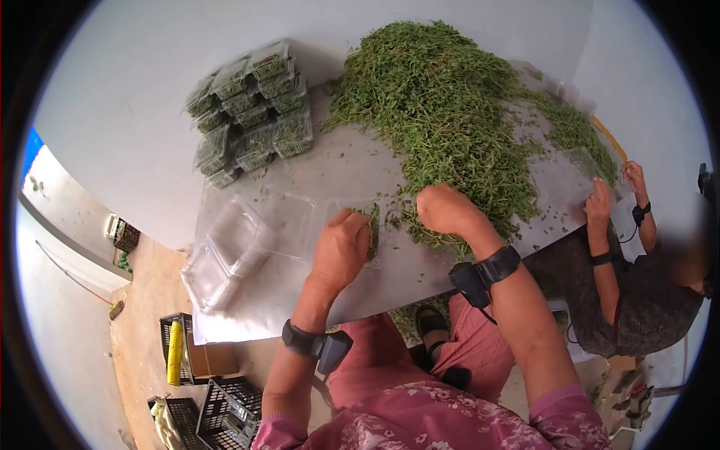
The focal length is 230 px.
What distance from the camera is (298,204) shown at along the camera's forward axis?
1.617 ft

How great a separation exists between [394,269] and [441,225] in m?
0.132

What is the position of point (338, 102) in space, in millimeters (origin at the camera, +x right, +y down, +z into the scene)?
(-93, -395, 623)

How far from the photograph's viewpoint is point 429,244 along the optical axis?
40.8 cm

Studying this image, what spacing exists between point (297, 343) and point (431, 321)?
48.3 cm

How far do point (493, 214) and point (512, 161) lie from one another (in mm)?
167

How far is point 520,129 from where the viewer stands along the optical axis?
53.0 centimetres

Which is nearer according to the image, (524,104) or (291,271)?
(291,271)

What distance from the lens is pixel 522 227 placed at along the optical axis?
396mm

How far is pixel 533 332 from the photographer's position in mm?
229

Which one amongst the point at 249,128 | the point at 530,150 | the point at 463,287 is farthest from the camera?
the point at 249,128

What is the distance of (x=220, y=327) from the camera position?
39.0cm

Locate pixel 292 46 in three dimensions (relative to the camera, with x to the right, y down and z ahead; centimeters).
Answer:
(-24.8, -60.7, 54.0)

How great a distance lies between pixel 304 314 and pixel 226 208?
0.985 ft

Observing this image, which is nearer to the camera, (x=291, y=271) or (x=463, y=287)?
(x=463, y=287)

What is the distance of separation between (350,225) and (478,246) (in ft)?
0.570

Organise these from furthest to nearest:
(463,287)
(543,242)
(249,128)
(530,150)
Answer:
(249,128) > (530,150) > (543,242) > (463,287)

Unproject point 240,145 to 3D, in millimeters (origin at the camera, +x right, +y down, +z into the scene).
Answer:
(-363, -245, 549)

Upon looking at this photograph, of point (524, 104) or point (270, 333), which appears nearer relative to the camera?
point (270, 333)

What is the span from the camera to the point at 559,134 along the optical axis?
495mm

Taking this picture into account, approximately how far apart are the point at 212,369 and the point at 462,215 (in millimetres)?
1379

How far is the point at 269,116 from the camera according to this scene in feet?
1.885

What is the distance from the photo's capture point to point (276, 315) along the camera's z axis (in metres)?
0.394
